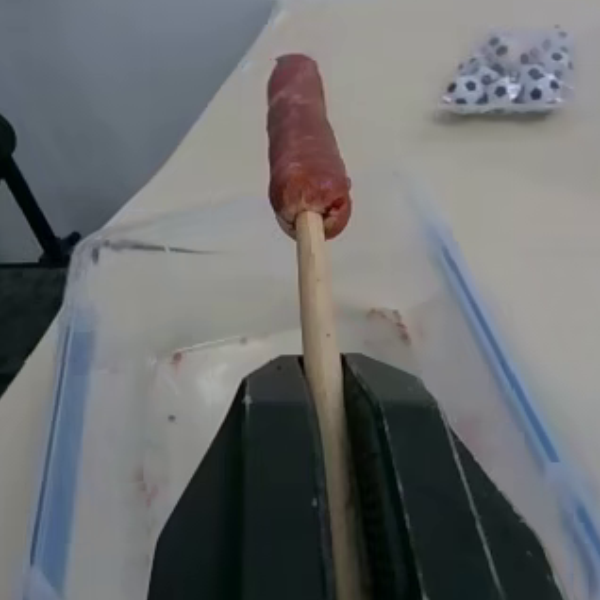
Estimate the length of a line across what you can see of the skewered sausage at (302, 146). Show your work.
Actual size ≈ 1.4 cm
Endpoints: (269, 147), (337, 145)
Size in the image = √((337 - 269)² + (147 - 145)²) = 68 px
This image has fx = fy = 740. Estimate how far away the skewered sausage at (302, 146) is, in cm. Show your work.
Depth = focal length × actual size / size in the image = 740 × 1.4 / 68 = 15.2 cm
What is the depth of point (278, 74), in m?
0.18
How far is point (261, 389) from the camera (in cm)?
8.1
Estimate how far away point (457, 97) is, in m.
0.45
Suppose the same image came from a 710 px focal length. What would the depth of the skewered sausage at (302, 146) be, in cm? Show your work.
Depth = focal length × actual size / size in the image = 710 × 1.4 / 68 = 14.6 cm
